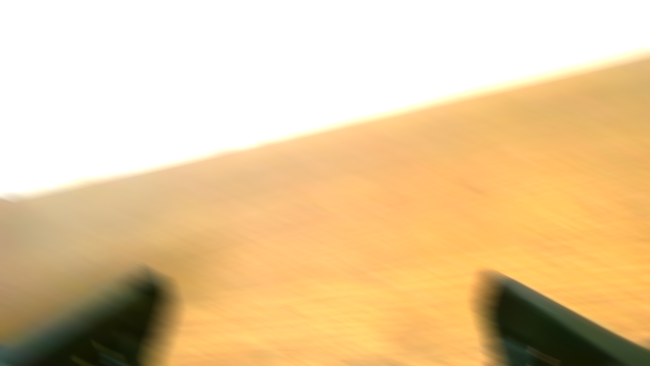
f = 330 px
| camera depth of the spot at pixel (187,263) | 0.396m |
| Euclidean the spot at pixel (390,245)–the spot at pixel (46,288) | 0.438m |
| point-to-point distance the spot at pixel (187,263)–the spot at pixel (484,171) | 0.376m |
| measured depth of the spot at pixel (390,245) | 0.343m |
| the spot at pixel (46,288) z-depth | 0.423m |
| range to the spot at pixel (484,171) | 0.404m |
